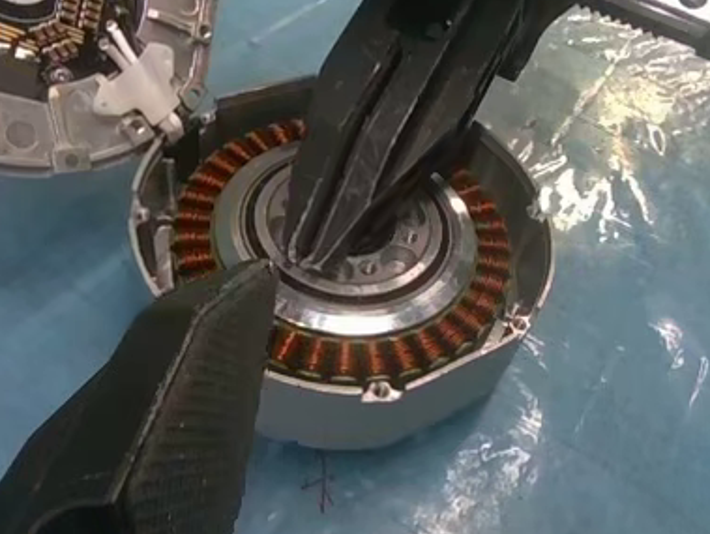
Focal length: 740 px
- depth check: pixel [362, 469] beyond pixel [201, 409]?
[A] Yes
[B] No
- [A] Yes
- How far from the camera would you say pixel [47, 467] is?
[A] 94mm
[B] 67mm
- [B] 67mm
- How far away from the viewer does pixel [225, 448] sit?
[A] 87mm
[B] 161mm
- [A] 87mm
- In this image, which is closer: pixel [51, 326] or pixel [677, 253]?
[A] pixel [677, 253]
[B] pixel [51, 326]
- [B] pixel [51, 326]
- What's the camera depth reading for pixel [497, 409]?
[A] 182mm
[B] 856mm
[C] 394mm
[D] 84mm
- [A] 182mm
